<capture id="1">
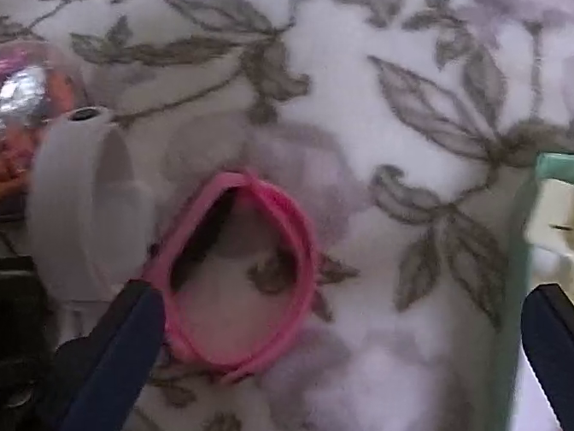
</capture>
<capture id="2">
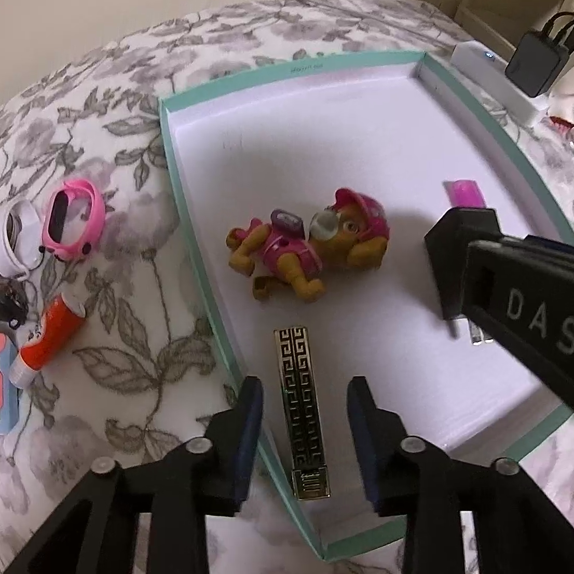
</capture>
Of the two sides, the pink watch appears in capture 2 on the left.
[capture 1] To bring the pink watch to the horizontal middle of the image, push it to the right.
